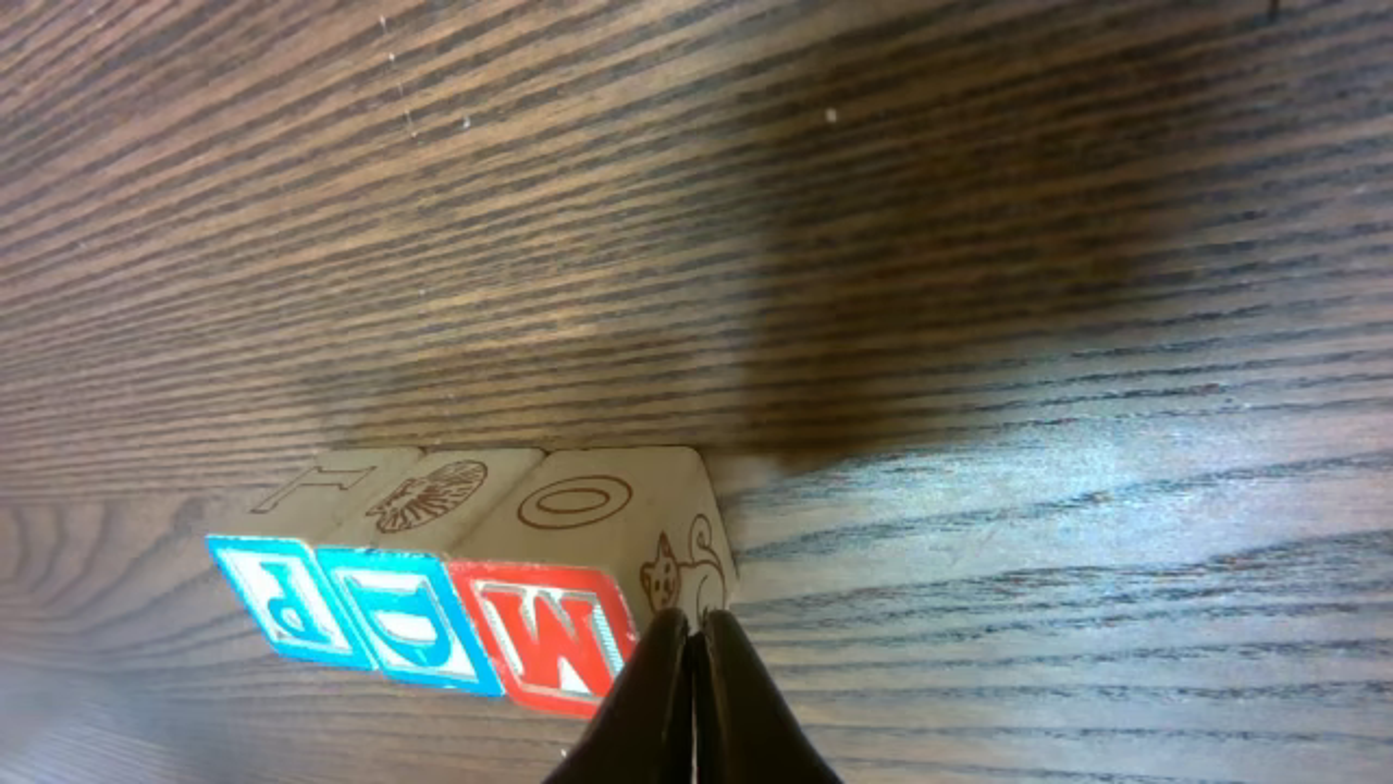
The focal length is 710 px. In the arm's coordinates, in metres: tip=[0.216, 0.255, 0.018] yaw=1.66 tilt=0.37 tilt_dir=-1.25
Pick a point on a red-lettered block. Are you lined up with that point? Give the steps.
Red-lettered block: at (549, 610)
Spot straight below the gripper: (749, 520)
Error right in the picture ≈ -0.020 m
Error up in the picture ≈ -0.001 m
Picture right, in the arm's axes = (cos(yaw), sin(yaw)) = (cos(1.66), sin(1.66)) = (-0.089, 0.996)
Picture up, in the arm's axes = (-sin(yaw), cos(yaw)) = (-0.996, -0.089)
Move = error right · picture right + error up · picture up = -0.020 · (-0.089, 0.996) + (-0.001) · (-0.996, -0.089) = (0.003, -0.020) m
New position = tip + move = (0.216, 0.255) + (0.003, -0.020) = (0.219, 0.235) m
Distance to move = √(0.003² + (-0.020)²) = 0.02022 m
Lined up (within 0.02 m)? 0.02022 ≥ 0.02, so no
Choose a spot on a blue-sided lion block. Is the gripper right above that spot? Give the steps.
Blue-sided lion block: at (395, 586)
Spot straight below the gripper: (749, 520)
Error right in the picture ≈ -0.050 m
Error up in the picture ≈ -0.007 m
Picture right, in the arm's axes = (cos(yaw), sin(yaw)) = (cos(1.66), sin(1.66)) = (-0.089, 0.996)
Picture up, in the arm's axes = (-sin(yaw), cos(yaw)) = (-0.996, -0.089)
Move = error right · picture right + error up · picture up = -0.050 · (-0.089, 0.996) + (-0.007) · (-0.996, -0.089) = (0.011, -0.049) m
New position = tip + move = (0.216, 0.255) + (0.011, -0.049) = (0.227, 0.206) m
Distance to move = √(0.011² + (-0.049)²) = 0.050 m
Lined up (within 0.02 m)? 0.050 ≥ 0.02, so no
